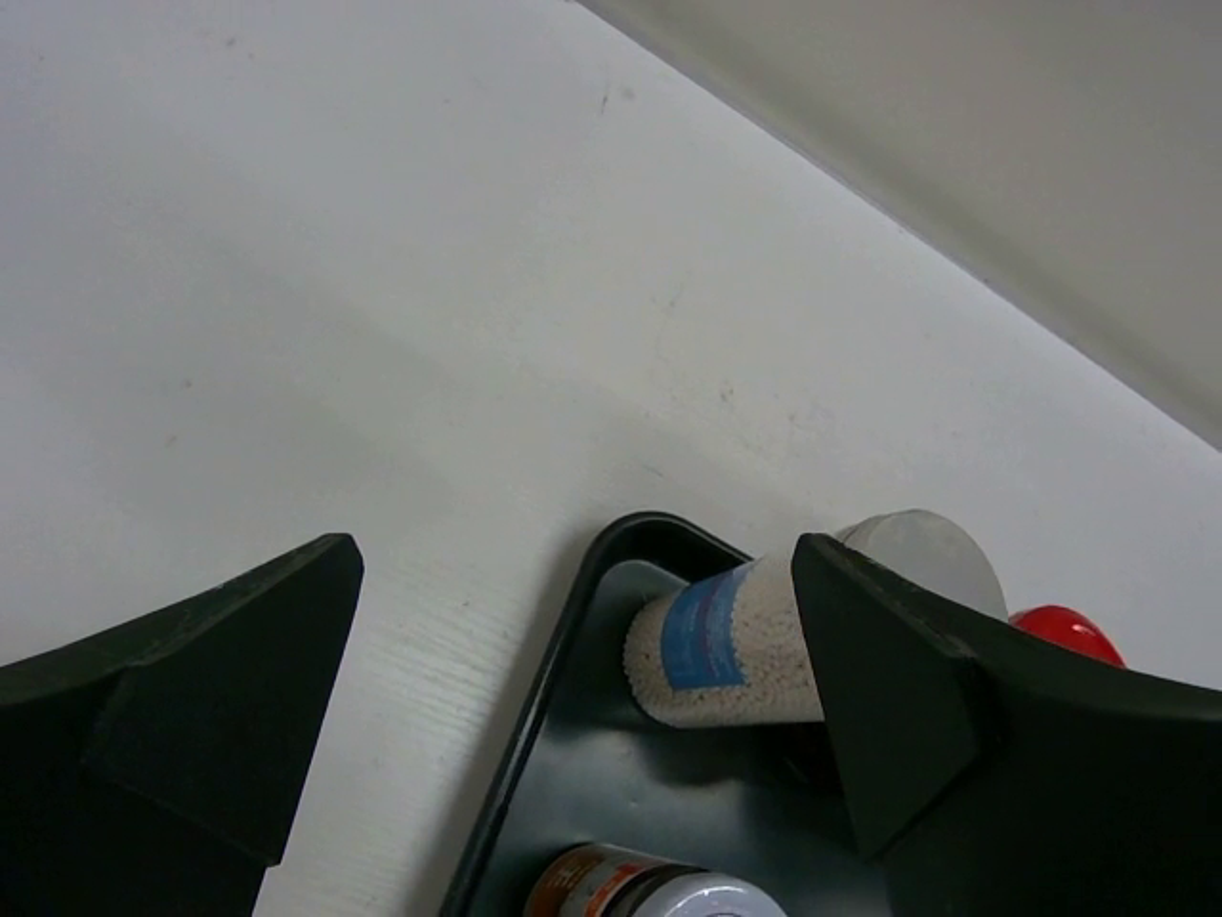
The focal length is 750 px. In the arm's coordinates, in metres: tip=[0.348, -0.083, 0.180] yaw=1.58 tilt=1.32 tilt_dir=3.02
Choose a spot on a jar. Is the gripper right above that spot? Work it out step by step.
Jar: at (596, 879)
Spot straight below the gripper: (396, 667)
Gap right in the image ≈ 0.061 m
Gap up in the image ≈ -0.072 m
Image right, in the arm's axes = (cos(yaw), sin(yaw)) = (cos(1.58), sin(1.58)) = (-0.009, 1.000)
Image up, in the arm's axes = (-sin(yaw), cos(yaw)) = (-1.000, -0.009)
Move = gap right * image right + gap up * image up = 0.061 * (-0.009, 1.000) + (-0.072) * (-1.000, -0.009) = (0.071, 0.062) m
Target = tip + move = (0.348, -0.083) + (0.071, 0.062) = (0.419, -0.021) m
Length of the move = sqrt(0.071^2 + 0.062^2) = 0.094 m
Lined up (within 0.02 m)? 0.094 >= 0.02, so no
